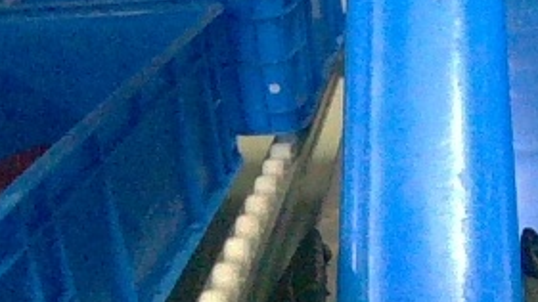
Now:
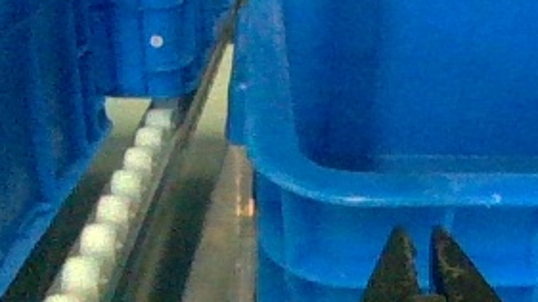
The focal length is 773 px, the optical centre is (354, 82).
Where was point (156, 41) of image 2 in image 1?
[274, 88]
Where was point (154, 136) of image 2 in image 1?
[277, 166]
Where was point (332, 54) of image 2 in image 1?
hidden
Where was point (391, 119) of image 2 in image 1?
hidden
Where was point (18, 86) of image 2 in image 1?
[172, 137]
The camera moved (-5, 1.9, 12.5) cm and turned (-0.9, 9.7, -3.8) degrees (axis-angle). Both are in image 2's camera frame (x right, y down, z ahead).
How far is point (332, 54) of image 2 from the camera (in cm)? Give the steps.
In image 1: hidden, so can't triangulate
Depth by eye: about 51.7 cm
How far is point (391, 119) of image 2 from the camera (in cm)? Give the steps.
In image 1: hidden, so can't triangulate
Depth by eye: about 54.0 cm
